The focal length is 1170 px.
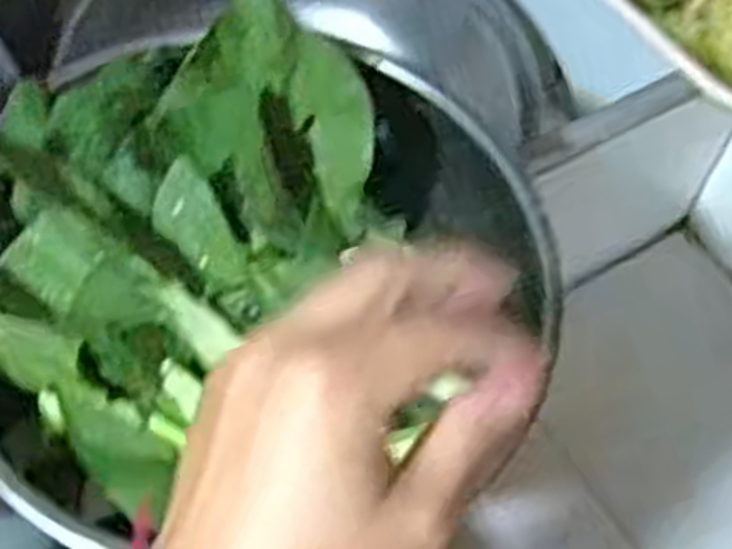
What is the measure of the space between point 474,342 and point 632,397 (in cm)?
69.3

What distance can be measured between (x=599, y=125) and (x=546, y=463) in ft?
0.76

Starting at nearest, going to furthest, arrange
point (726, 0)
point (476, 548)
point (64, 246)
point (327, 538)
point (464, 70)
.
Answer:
1. point (327, 538)
2. point (64, 246)
3. point (726, 0)
4. point (476, 548)
5. point (464, 70)

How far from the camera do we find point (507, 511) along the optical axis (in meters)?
0.80

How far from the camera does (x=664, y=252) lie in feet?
3.12

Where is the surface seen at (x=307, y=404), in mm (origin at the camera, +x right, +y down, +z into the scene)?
(-15, 32, 292)

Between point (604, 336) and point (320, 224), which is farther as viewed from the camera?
point (604, 336)

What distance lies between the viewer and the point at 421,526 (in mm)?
306

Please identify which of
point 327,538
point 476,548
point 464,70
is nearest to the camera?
point 327,538

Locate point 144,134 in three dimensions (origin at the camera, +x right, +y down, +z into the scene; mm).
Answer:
(-107, -67, 555)

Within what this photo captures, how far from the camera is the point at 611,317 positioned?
98.8 cm

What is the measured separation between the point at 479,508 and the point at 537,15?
41.6 cm

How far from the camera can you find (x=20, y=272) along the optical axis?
51.5cm

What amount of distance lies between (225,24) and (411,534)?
35.7 cm

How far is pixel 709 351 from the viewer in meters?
0.95

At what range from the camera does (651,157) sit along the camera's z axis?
931 millimetres

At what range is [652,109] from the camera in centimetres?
73.0

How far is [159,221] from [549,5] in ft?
1.77

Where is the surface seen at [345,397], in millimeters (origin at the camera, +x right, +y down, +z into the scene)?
(-5, 30, 295)

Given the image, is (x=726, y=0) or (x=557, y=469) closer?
(x=726, y=0)

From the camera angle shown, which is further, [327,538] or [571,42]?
[571,42]

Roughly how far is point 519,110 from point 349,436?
62.9 cm

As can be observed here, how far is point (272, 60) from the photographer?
56.9 centimetres
